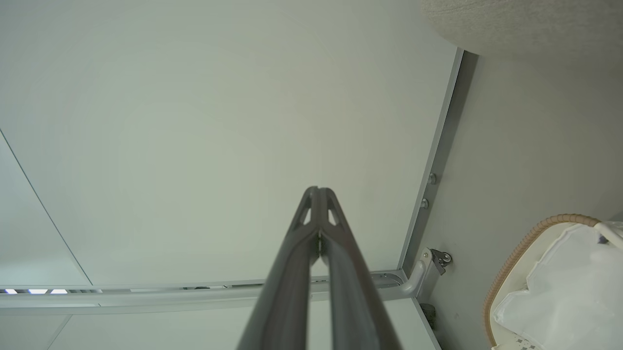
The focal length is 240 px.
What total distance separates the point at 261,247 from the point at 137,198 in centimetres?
40.8

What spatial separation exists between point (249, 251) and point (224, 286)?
0.191 m

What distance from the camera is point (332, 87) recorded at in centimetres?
60.1

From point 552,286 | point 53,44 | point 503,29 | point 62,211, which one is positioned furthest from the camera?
point 62,211

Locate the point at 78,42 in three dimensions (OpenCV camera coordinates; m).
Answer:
(-0.529, -0.301, 0.507)

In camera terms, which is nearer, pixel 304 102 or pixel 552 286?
pixel 552 286

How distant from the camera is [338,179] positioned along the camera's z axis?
2.386 ft

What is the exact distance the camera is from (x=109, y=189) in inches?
26.24

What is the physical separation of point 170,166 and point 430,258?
2.658ft

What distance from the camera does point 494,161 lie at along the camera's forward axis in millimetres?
565

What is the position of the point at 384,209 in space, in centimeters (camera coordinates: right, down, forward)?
(24.6, 11.9, 79.5)

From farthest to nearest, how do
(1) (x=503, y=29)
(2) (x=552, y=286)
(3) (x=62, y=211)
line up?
(3) (x=62, y=211) → (2) (x=552, y=286) → (1) (x=503, y=29)

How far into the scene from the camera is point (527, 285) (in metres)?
0.376

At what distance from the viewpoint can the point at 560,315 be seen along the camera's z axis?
1.155 feet

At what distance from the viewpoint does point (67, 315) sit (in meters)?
0.701

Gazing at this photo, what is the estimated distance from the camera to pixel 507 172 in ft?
1.737

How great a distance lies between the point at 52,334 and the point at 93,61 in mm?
793

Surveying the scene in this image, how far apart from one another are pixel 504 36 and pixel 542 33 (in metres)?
0.042

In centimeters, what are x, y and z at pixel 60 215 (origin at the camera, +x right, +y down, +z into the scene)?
(-75.9, 12.4, 68.4)

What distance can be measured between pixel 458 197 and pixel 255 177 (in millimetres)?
601

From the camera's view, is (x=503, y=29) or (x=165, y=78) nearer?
(x=503, y=29)

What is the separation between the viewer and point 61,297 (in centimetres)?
73.1
